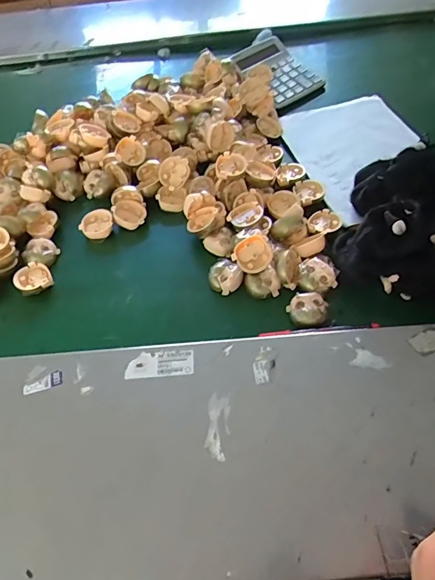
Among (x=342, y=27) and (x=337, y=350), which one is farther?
(x=342, y=27)

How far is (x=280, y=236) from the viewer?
0.60m

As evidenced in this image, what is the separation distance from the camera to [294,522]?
39.6cm

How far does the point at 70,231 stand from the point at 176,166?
193 millimetres

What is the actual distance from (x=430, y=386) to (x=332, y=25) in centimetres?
125.3

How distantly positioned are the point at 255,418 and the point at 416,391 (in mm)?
174

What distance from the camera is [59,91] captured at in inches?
37.48

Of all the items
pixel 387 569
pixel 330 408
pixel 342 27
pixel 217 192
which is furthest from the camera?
pixel 342 27

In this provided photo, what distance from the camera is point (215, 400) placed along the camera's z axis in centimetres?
46.0

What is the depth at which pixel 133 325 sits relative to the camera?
1.839 ft

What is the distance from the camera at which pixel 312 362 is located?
479mm

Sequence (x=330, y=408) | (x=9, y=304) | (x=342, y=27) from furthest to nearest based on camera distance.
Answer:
(x=342, y=27) > (x=9, y=304) > (x=330, y=408)

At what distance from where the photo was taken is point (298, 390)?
46.2 centimetres

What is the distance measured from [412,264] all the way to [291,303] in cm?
15.1

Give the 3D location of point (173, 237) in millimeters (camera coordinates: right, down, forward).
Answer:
(-66, -79, 641)

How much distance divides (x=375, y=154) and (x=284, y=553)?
0.58m

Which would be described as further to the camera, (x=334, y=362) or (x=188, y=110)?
(x=188, y=110)

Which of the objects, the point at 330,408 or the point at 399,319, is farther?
the point at 399,319

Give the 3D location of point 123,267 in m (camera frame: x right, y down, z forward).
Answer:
(-0.137, -0.033, 0.617)

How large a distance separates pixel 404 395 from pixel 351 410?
6.0 centimetres

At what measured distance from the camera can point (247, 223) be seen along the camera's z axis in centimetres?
60.6

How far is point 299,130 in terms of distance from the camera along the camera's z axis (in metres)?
0.75

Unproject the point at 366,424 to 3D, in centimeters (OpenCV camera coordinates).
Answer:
(15.3, 13.7, 43.5)
